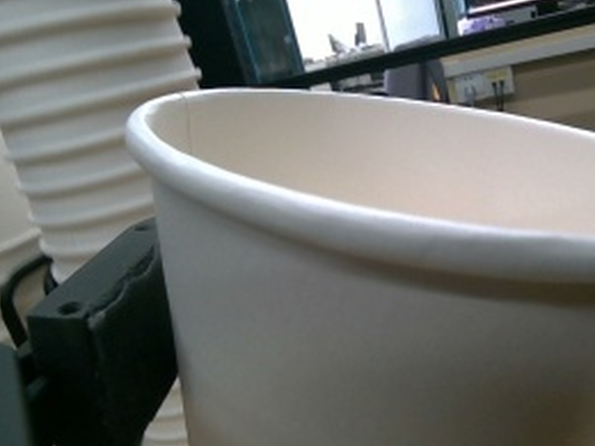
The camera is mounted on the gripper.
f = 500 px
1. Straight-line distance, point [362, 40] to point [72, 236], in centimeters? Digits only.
475.6
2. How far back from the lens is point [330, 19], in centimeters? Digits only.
461.5
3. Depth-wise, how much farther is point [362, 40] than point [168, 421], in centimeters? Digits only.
434.6
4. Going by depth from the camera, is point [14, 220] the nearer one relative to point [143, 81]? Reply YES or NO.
NO
